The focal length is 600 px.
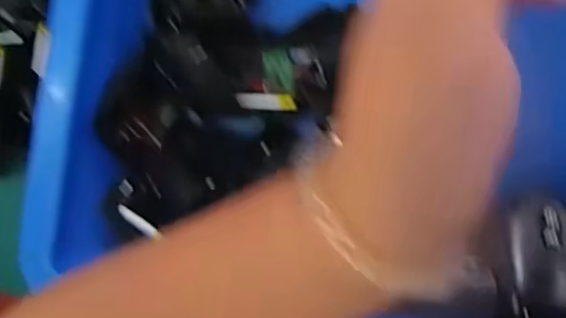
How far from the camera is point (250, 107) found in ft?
1.06

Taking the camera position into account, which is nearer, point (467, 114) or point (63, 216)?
point (467, 114)

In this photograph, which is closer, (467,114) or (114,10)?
(467,114)

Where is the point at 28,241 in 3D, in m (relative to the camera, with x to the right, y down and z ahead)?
(-0.125, 0.040, 0.290)

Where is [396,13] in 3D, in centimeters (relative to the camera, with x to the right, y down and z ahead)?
(3.4, -4.4, 18.3)

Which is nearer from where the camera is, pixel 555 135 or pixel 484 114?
pixel 484 114

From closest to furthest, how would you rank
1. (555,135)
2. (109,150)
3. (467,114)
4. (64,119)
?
1. (467,114)
2. (64,119)
3. (109,150)
4. (555,135)

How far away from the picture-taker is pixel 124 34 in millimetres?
310

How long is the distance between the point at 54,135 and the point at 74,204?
0.123 feet

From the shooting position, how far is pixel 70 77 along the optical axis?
0.28 meters

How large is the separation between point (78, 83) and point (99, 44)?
0.074 ft

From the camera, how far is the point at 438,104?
0.613 ft

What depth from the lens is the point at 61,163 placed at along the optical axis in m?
0.29

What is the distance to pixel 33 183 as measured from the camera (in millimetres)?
290

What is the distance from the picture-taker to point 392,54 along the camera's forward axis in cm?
18.2

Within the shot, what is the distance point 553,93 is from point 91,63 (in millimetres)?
281

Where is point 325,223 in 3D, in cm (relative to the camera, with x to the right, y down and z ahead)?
(1.2, 1.9, 18.1)

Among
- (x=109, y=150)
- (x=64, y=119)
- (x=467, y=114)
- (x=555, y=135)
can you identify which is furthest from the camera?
(x=555, y=135)

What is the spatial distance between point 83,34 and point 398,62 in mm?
169

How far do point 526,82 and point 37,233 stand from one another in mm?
305

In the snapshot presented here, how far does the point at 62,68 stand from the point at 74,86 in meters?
0.01

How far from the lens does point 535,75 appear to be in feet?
1.28

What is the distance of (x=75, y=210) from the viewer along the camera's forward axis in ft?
0.99
